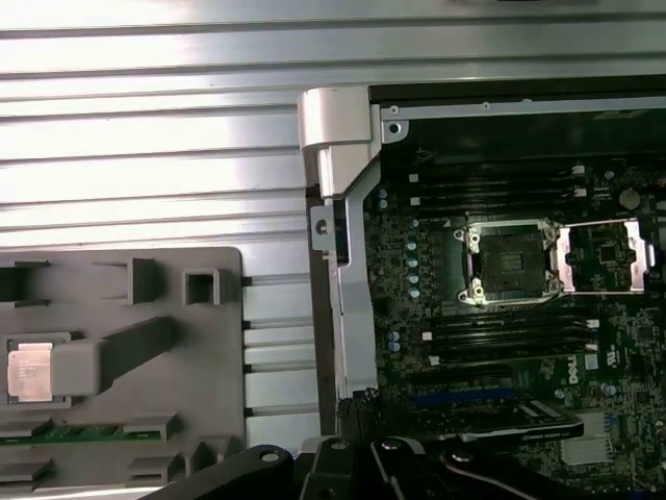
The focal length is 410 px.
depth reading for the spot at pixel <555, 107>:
22 cm
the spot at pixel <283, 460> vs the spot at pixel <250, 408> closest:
The spot at pixel <283, 460>
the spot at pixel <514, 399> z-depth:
35 cm
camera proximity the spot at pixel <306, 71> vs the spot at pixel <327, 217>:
The spot at pixel <327, 217>
